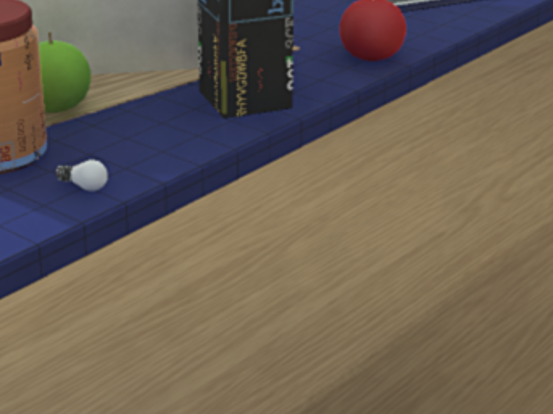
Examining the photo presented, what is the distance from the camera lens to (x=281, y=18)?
1024mm

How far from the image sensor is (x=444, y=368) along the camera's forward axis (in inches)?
76.33

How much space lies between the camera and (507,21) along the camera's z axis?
1289 millimetres

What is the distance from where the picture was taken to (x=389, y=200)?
246.0 centimetres

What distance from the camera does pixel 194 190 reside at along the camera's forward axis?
961 mm

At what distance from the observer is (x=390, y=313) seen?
6.829 feet

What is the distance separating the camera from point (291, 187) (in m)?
2.510

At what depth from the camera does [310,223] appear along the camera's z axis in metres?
2.371
